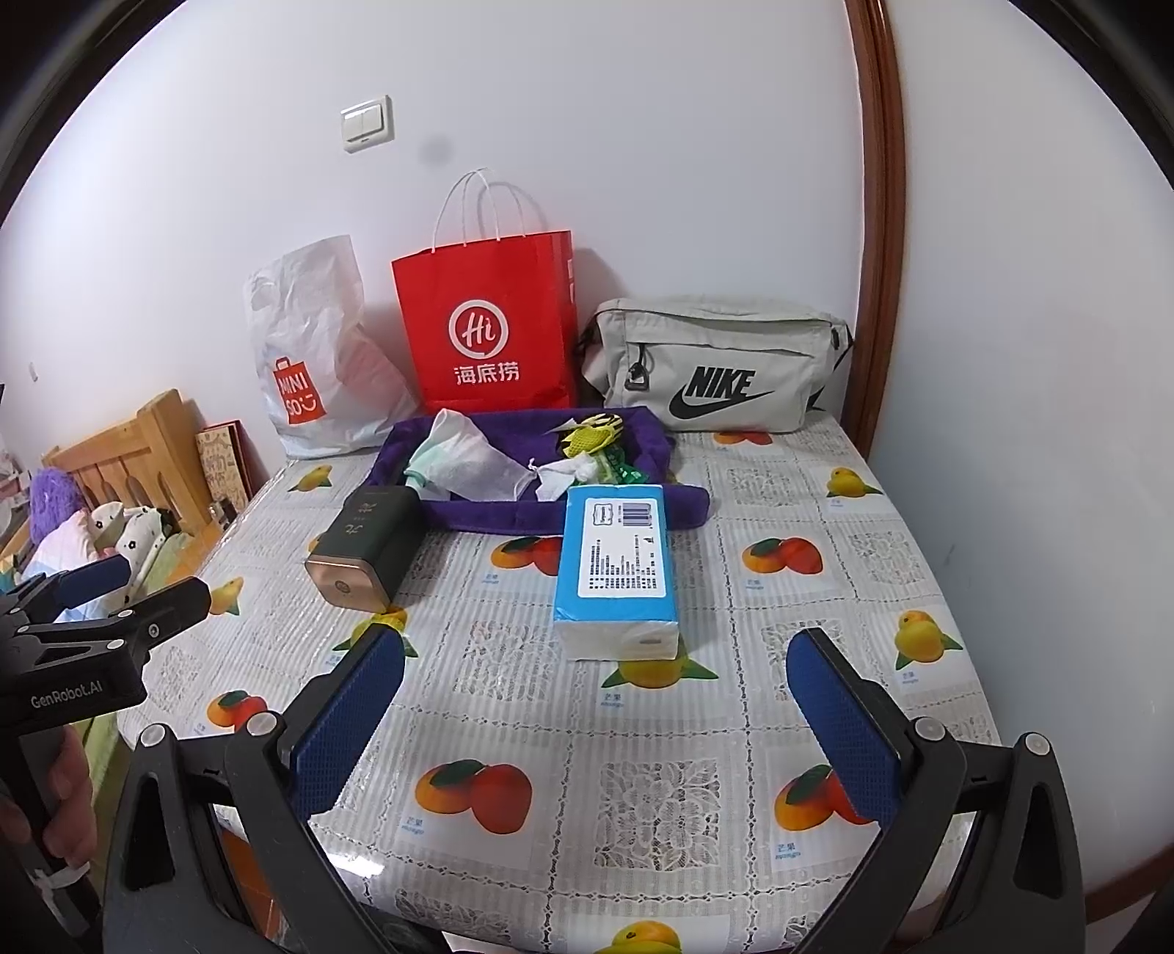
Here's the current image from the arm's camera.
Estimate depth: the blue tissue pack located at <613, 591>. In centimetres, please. Looks like 32.4 centimetres.
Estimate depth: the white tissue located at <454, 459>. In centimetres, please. Looks like 50.9 centimetres.
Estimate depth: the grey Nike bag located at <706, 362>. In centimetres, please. Looks like 55.9 centimetres.
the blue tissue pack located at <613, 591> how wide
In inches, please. Close to 3.4 inches.
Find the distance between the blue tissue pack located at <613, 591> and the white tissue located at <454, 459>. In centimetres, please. About 28.2 centimetres, straight-line.
